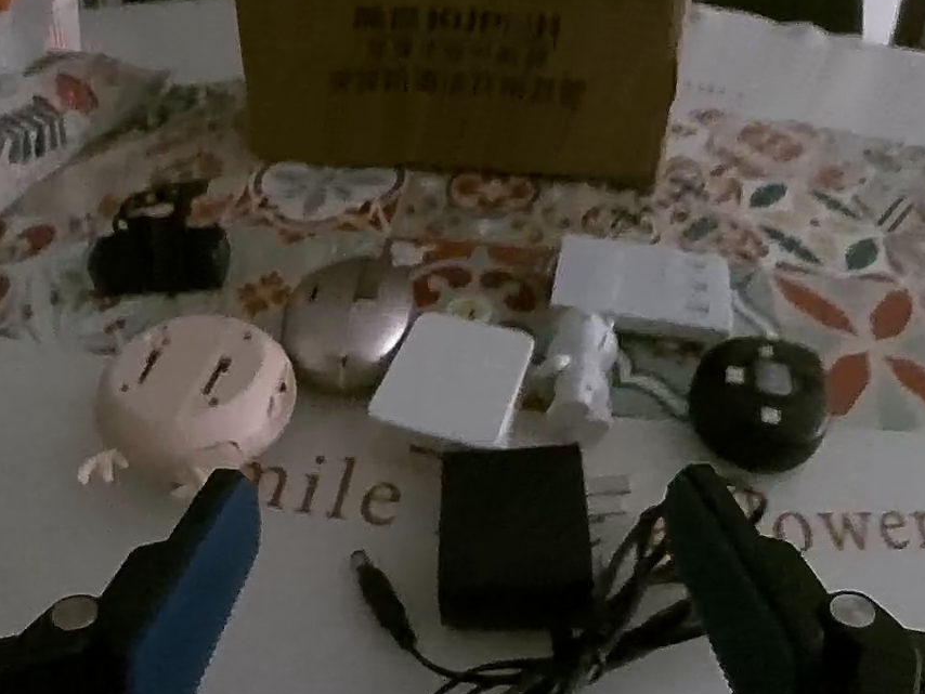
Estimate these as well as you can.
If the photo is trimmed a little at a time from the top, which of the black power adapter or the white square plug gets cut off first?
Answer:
the white square plug
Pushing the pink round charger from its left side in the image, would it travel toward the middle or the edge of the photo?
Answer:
the middle
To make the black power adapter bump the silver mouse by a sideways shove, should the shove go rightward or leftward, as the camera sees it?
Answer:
leftward
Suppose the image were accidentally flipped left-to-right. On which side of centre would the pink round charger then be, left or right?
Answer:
right
